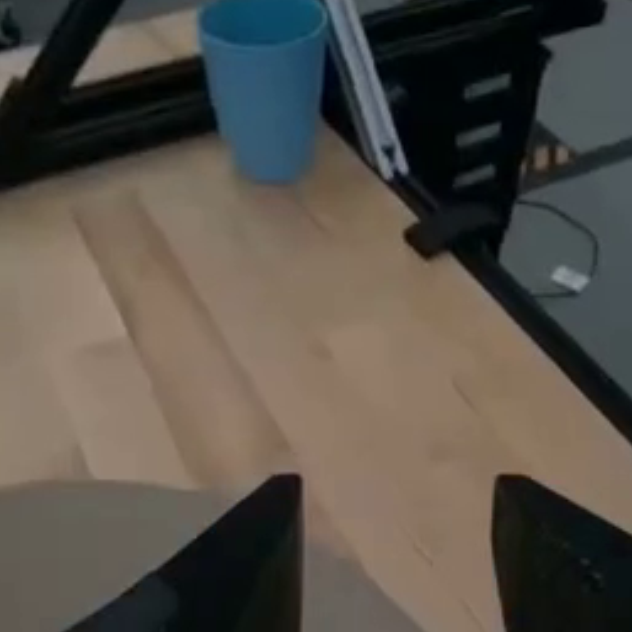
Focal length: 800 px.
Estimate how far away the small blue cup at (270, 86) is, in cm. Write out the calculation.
True size: about 6.8 cm
Endpoints: (210, 86), (320, 86)
Size in the image = 320 - 210 = 110 px
Depth = focal length * true size / size in the image = 800 * 6.8 / 110 = 49.5 cm
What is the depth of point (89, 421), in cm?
40.2
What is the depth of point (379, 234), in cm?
49.8
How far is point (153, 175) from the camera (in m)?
0.540
